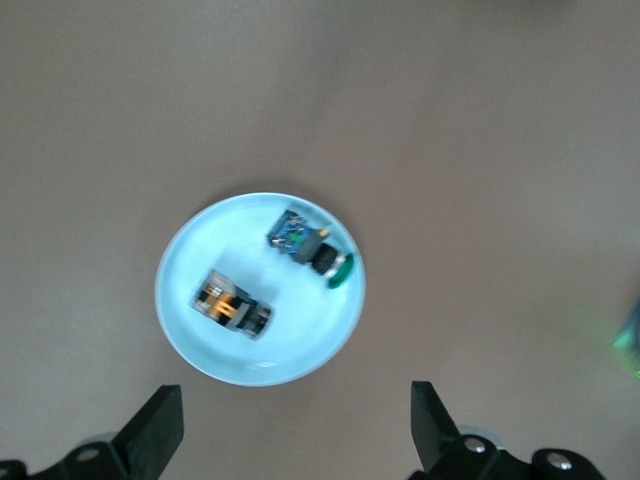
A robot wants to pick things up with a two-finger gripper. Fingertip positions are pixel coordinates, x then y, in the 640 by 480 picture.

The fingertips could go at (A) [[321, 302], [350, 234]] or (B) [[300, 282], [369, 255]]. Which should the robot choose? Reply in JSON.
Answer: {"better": "B", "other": "off_balance"}

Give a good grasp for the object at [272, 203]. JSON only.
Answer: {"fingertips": [[304, 280], [366, 264]]}

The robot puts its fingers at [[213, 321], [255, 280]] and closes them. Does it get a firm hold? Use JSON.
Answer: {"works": true}

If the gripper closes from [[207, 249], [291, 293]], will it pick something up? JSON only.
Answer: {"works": false, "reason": "slips"}

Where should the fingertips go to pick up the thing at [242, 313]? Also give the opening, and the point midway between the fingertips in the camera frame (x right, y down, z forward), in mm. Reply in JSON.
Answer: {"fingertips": [[214, 329], [253, 270]], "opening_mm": 67, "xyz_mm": [-82, 51, 355]}

